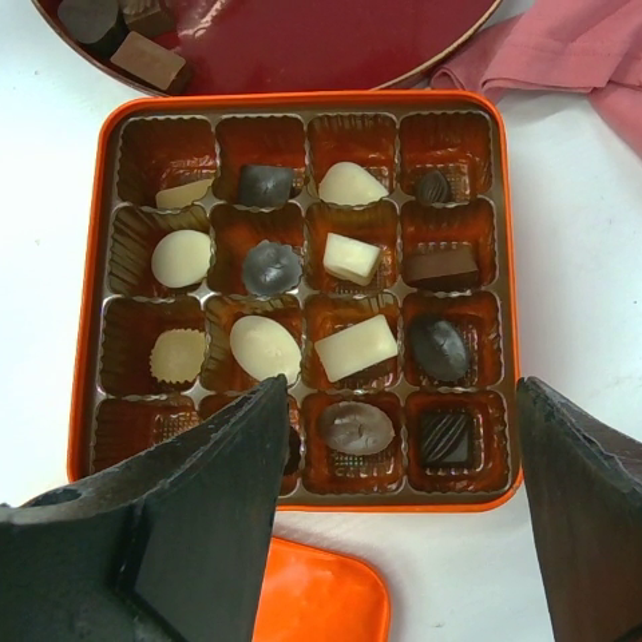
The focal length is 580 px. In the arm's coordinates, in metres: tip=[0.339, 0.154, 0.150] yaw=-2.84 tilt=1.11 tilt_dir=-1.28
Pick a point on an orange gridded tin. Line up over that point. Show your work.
Orange gridded tin: at (174, 141)
Where the gripper would land: (396, 416)
Offset right in the image ~ -0.109 m
Offset up in the image ~ 0.130 m
Image right, in the arm's axes = (cos(yaw), sin(yaw)) = (cos(-2.84), sin(-2.84)) = (-0.955, -0.297)
Image up, in the arm's axes = (-sin(yaw), cos(yaw)) = (0.297, -0.955)
Move = offset right * image right + offset up * image up = -0.109 * (-0.955, -0.297) + 0.130 * (0.297, -0.955) = (0.143, -0.092) m
Goal = tip + move = (0.339, 0.154) + (0.143, -0.092) = (0.482, 0.062) m
Length of the move = sqrt(0.143**2 + (-0.092)**2) = 0.170 m
Already lined up (within 0.02 m)? 0.170 >= 0.02, so no
